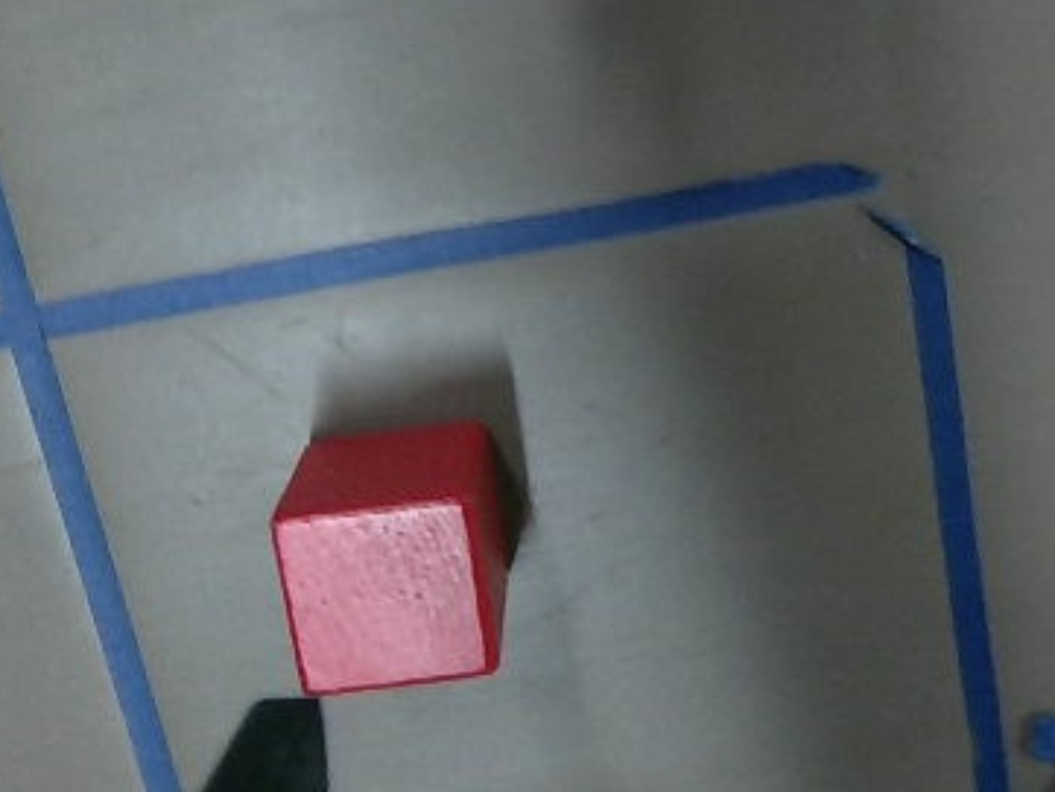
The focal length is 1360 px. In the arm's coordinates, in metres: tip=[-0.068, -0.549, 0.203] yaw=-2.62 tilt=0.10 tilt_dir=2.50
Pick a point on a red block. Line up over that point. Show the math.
Red block: pixel (387, 521)
Going straight down, the gripper lands at: (664, 292)
Gap right in the picture ≈ -0.069 m
Gap up in the picture ≈ -0.042 m
Picture right, in the arm's axes = (cos(yaw), sin(yaw)) = (cos(-2.62), sin(-2.62)) = (-0.867, -0.498)
Picture up, in the arm's axes = (-sin(yaw), cos(yaw)) = (0.498, -0.867)
Move = gap right · picture right + gap up · picture up = -0.069 · (-0.867, -0.498) + (-0.042) · (0.498, -0.867) = (0.039, 0.071) m
New position = tip + move = (-0.068, -0.549) + (0.039, 0.071) = (-0.029, -0.478) m
Length of the move = √(0.039² + 0.071²) = 0.081 m
Lined up before the move (within 0.02 m)? 0.081 ≥ 0.02, so no
